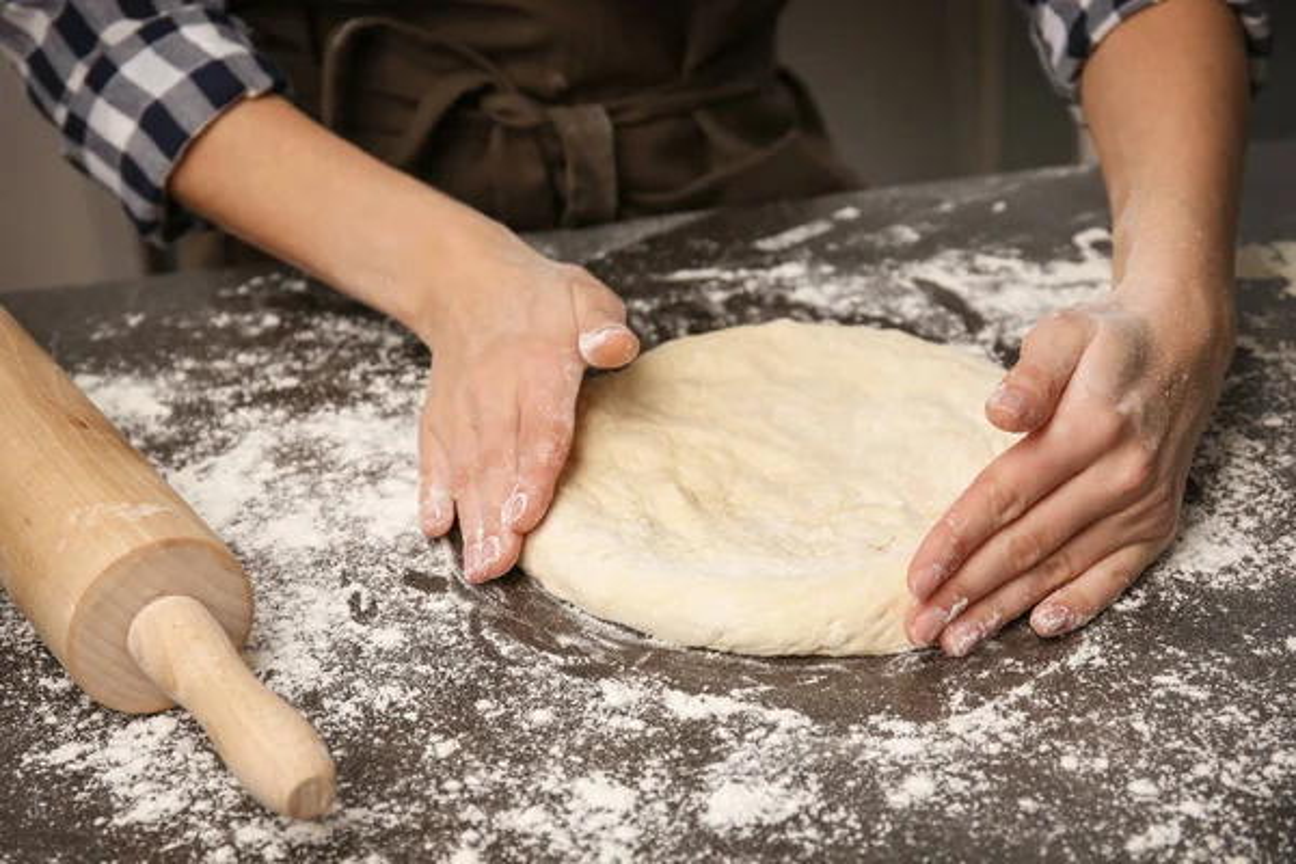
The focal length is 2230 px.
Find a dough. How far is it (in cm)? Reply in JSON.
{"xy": [765, 487], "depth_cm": 90.5}
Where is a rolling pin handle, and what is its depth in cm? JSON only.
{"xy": [234, 707], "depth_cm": 73.8}
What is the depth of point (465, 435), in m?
0.920
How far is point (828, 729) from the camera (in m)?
0.789
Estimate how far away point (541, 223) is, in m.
1.216
